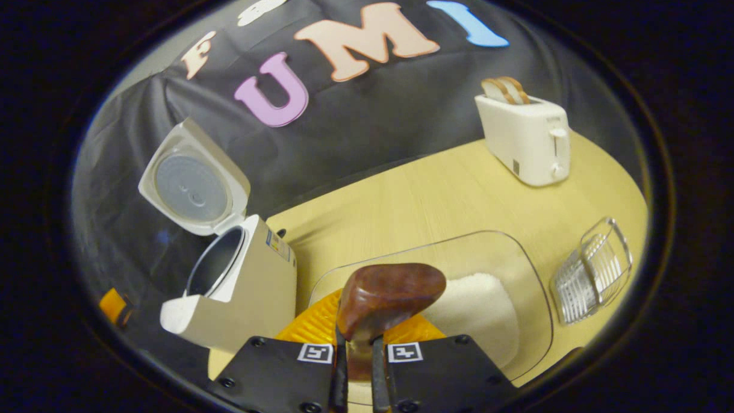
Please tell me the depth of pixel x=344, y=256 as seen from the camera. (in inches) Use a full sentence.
From the lens, pixel x=344, y=256 is about 14.0 inches away.
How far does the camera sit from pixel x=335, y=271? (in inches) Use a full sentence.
The photo places pixel x=335, y=271 at a depth of 13.0 inches.
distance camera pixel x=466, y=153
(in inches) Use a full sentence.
The estimated depth of pixel x=466, y=153 from the camera is 17.5 inches.
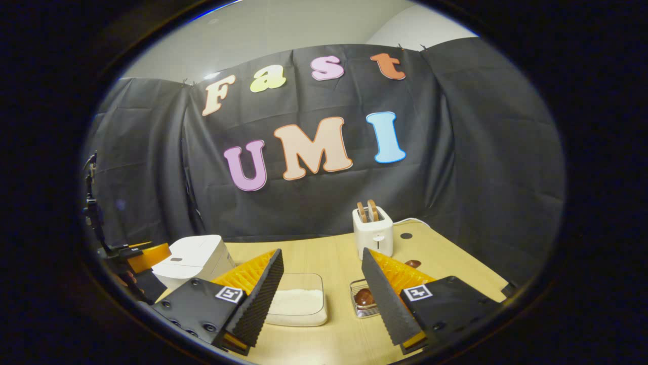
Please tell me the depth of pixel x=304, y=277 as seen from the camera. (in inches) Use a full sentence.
From the lens, pixel x=304, y=277 is about 15.6 inches away.
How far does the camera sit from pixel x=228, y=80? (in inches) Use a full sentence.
The photo places pixel x=228, y=80 at a depth of 24.8 inches.
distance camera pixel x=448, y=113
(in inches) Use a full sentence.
The estimated depth of pixel x=448, y=113 from the camera is 25.2 inches.
